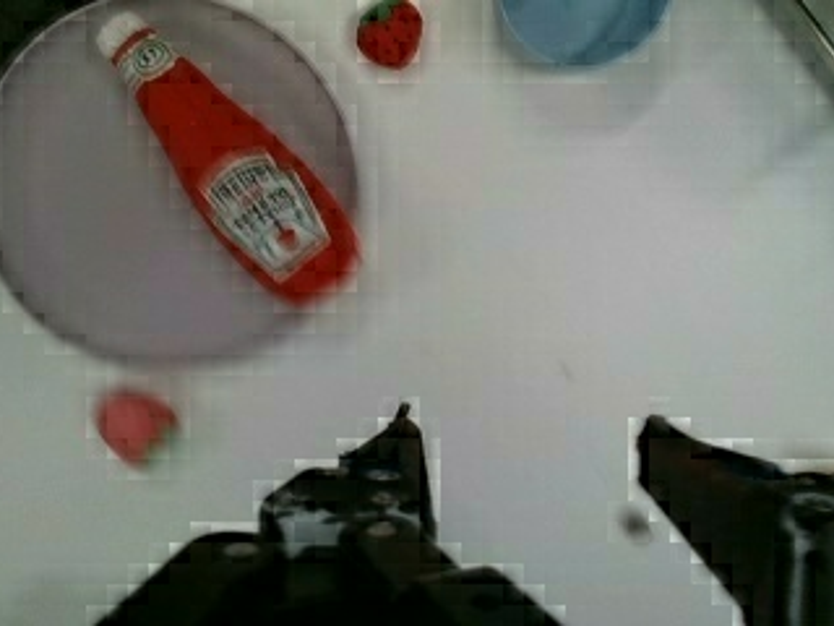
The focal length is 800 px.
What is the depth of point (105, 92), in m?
0.52
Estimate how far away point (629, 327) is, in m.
0.55
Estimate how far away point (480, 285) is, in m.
0.55
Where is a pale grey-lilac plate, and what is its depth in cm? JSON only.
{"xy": [56, 280], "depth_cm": 52.9}
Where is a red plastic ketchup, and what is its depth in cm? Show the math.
Location: (230, 181)
Edge pixels: (100, 40), (340, 280)
Size in pixels = √((340 − 100)² + (280 − 40)²) = 339 px
Actual size ≈ 21.2 cm
Depth = focal length × actual size ÷ size in pixels = 800 × 21.2 ÷ 339 = 50.0 cm
